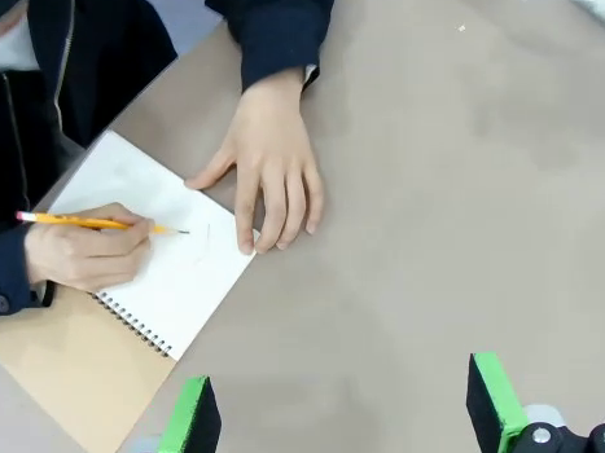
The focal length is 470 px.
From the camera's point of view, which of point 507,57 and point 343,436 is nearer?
point 343,436

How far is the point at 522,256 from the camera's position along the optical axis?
0.415 m

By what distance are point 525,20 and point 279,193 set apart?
1.189 feet

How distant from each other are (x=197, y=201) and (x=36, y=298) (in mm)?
191

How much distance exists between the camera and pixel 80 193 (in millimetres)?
453

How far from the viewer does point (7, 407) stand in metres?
0.409

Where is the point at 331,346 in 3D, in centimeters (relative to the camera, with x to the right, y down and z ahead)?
(2.6, 10.7, 40.8)

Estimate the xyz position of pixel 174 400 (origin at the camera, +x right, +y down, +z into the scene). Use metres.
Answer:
(-0.119, 0.161, 0.404)

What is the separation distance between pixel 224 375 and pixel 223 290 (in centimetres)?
7.9

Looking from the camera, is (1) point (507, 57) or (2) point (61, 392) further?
(1) point (507, 57)

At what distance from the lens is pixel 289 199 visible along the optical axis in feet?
1.340

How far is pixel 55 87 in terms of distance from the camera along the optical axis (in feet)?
1.357

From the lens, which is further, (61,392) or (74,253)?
(61,392)

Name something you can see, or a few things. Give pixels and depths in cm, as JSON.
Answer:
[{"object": "white page", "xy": [185, 287], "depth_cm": 42.5}]

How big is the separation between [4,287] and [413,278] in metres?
0.392

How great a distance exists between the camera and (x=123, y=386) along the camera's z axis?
16.07 inches

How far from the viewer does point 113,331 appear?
1.381ft

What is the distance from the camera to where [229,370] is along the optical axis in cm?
40.8
